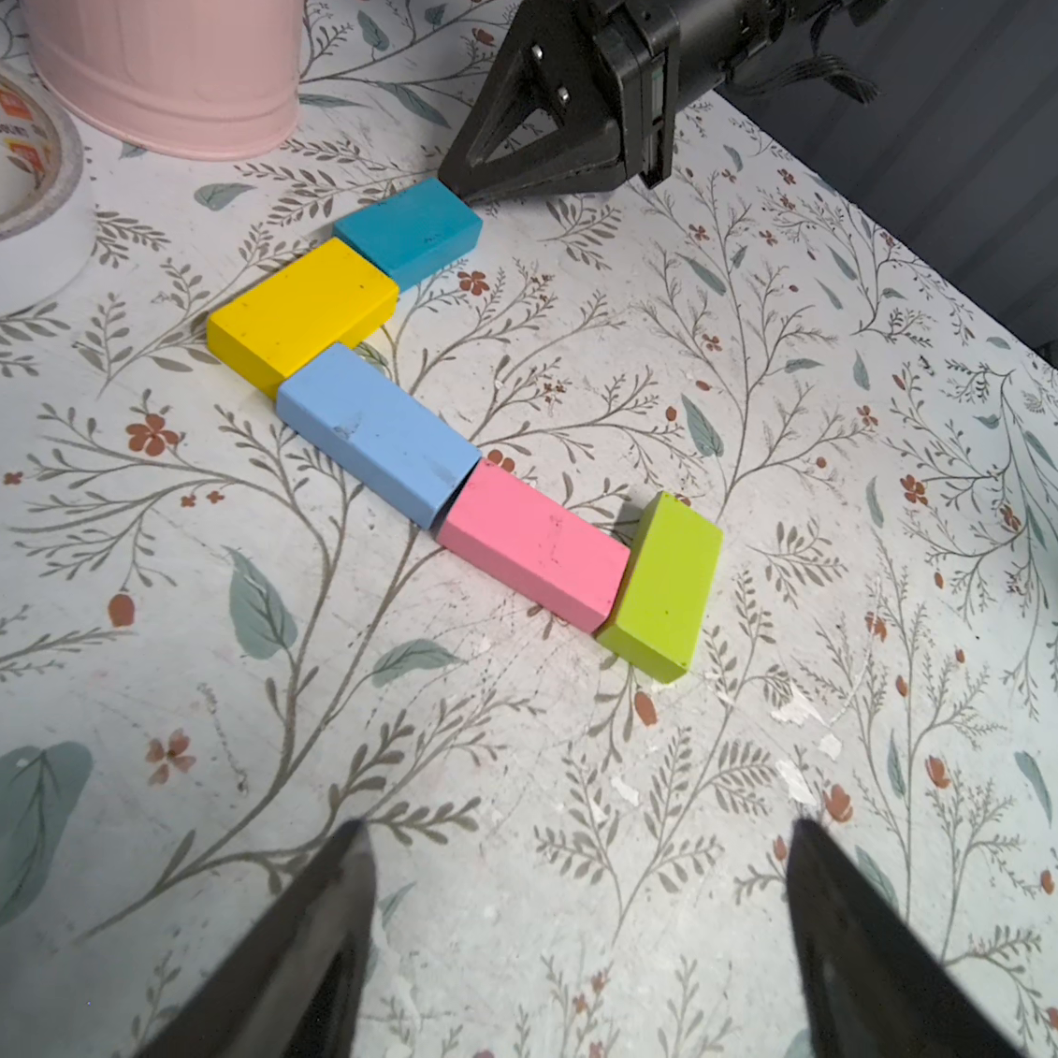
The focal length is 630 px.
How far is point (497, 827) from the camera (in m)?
0.174
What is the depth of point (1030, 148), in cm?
48.6
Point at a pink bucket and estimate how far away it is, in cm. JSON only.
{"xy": [164, 19], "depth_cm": 20.3}
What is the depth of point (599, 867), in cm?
18.0
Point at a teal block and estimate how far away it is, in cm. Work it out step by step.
Position in the image: (407, 233)
Edge pixels: (393, 197), (432, 274)
Span in the image = √((432 - 393)² + (274 - 197)²) = 86 px
Physical span ≈ 3.4 cm
Distance = focal length · physical span / span in the image = 630 · 3.4 / 86 = 24.9 cm
